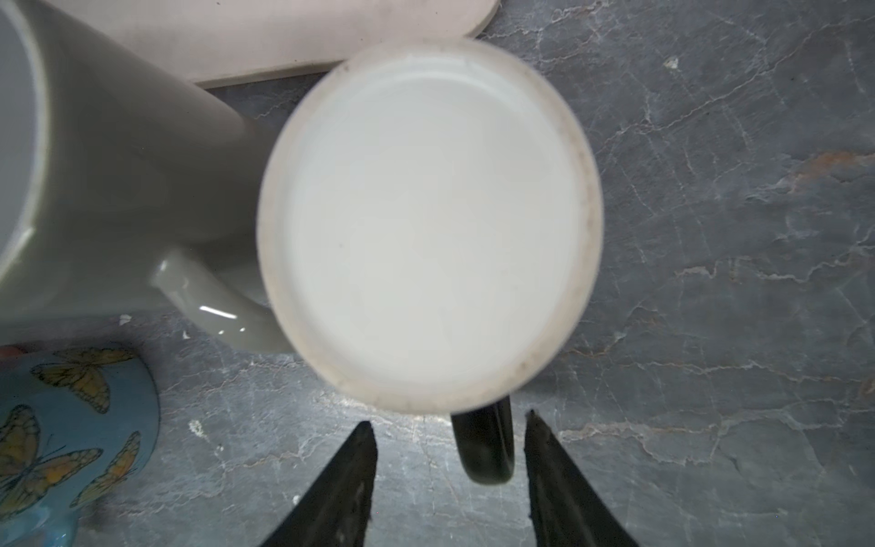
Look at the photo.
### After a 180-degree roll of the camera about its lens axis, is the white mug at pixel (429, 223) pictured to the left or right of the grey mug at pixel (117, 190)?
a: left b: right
a

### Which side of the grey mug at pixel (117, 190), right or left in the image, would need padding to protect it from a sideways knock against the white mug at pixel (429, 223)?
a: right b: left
a

